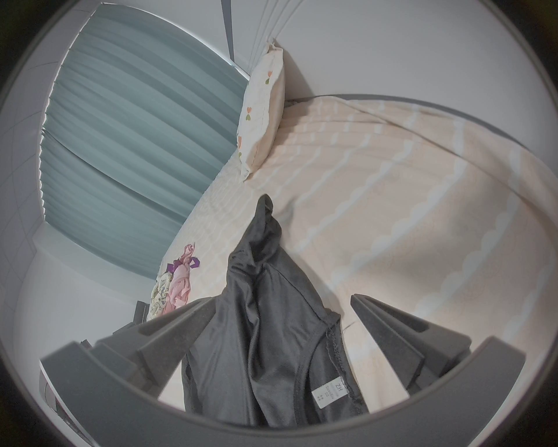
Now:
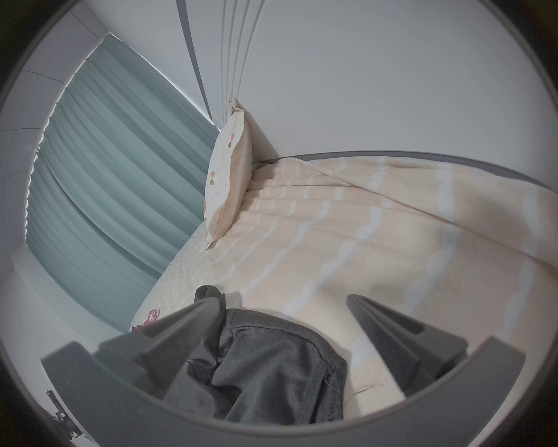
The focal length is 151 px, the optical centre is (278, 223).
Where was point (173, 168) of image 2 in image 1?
[192, 112]
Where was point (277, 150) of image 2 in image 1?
[312, 89]
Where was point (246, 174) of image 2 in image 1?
[280, 111]
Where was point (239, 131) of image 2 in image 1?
[278, 69]
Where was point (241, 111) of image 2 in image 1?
[279, 49]
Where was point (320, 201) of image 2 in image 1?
[361, 133]
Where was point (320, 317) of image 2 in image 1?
[367, 211]
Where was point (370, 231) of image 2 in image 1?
[404, 156]
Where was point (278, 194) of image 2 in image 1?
[317, 129]
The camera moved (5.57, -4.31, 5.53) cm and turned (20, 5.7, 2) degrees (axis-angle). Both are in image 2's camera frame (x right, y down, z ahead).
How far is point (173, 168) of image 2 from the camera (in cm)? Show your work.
In image 1: (192, 112)
Lens distortion: too large to triangulate
Depth by eye ≈ 113.9 cm
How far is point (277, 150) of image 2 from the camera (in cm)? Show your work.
In image 1: (312, 89)
Lens distortion: too large to triangulate
Depth by eye ≈ 43.8 cm
